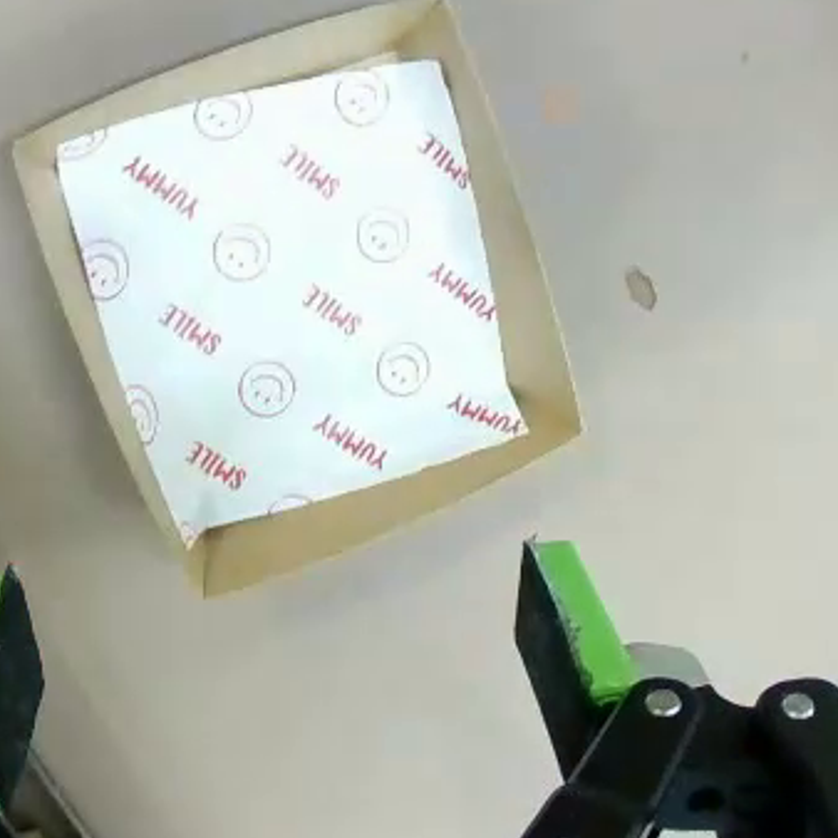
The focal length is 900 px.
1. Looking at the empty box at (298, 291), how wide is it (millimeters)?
135 mm.
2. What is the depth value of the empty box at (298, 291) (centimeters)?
27.7 cm.
